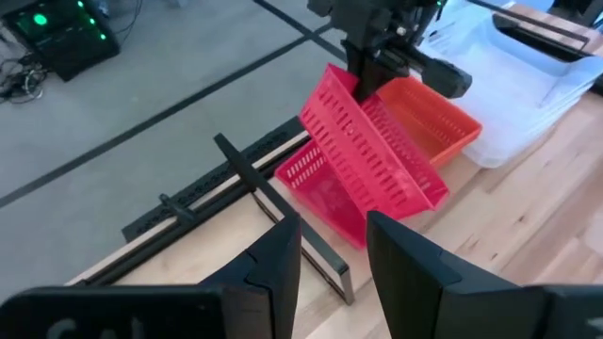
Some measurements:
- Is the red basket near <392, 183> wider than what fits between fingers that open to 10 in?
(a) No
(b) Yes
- (a) No
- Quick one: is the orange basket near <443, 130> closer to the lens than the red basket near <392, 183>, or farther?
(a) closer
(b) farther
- (b) farther
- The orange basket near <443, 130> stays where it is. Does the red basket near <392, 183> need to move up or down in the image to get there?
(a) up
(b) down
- (a) up
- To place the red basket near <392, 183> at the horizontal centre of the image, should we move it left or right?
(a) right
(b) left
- (b) left
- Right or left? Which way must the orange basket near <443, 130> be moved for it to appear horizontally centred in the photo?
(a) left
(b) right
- (a) left
